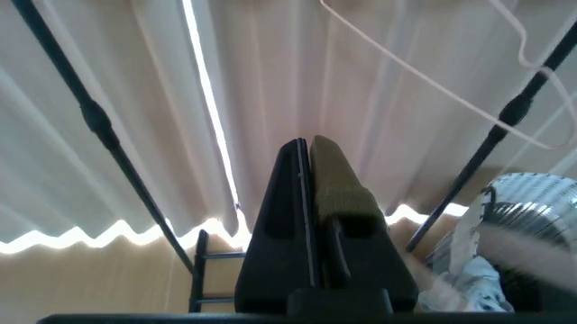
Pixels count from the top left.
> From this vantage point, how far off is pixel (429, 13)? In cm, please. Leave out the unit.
53.4
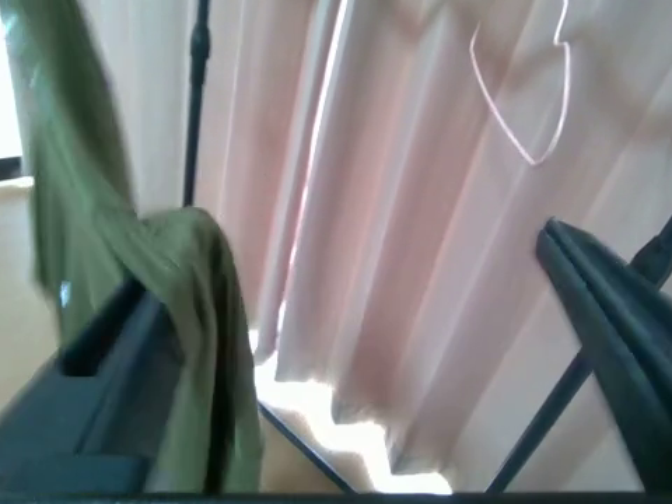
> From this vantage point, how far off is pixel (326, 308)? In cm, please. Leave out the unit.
93.2
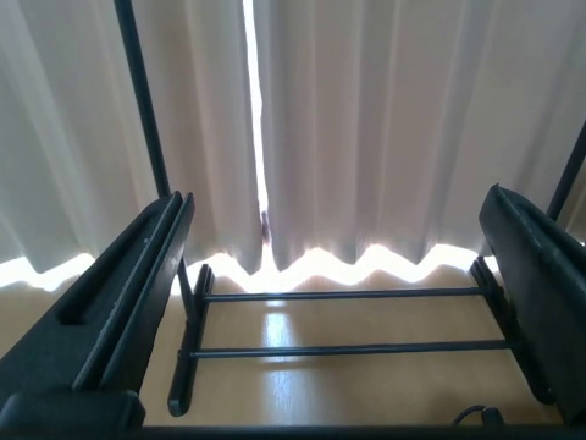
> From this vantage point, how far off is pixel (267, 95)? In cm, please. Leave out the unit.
75.1
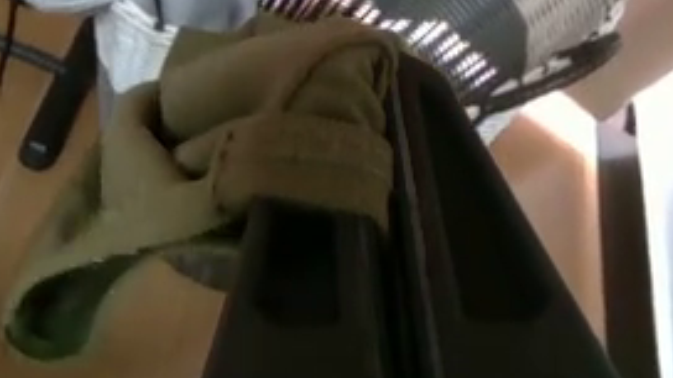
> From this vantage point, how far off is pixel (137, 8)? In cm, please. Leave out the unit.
51.1
